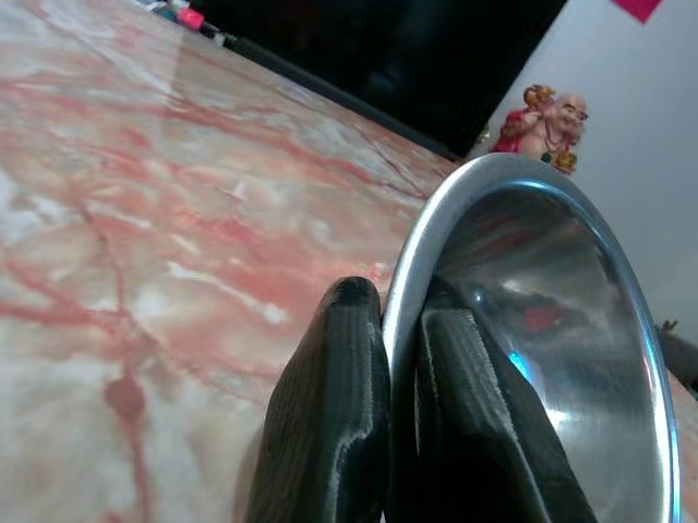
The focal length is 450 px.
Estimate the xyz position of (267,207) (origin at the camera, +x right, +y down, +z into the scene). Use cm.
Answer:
(-7.0, -4.4, 36.9)

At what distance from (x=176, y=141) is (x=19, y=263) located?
0.692ft

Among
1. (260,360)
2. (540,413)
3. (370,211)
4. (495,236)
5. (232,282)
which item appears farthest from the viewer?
(370,211)

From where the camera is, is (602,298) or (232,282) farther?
(232,282)

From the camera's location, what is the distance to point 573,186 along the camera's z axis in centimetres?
13.9

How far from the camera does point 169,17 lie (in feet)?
4.078

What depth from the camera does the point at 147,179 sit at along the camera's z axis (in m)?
0.319

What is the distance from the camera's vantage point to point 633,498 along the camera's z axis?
142 mm

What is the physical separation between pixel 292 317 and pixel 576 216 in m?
0.177

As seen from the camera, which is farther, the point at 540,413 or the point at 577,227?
the point at 577,227

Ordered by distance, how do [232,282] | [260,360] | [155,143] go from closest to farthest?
[260,360], [232,282], [155,143]

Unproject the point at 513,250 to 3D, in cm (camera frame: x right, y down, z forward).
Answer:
(5.4, -0.3, 14.7)

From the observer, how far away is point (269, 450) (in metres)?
0.061

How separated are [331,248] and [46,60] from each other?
1.038ft

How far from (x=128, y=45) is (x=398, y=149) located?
441 millimetres

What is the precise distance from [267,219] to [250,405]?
0.181 m

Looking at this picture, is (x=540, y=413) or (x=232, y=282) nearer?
(x=540, y=413)

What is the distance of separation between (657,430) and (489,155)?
0.382 feet

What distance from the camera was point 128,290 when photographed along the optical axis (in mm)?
227

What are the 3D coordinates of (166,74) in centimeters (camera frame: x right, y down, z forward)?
(-22.0, -22.1, 52.2)

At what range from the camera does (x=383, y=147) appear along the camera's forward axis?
737 millimetres

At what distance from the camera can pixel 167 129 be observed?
15.80 inches

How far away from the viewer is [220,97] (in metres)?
0.549
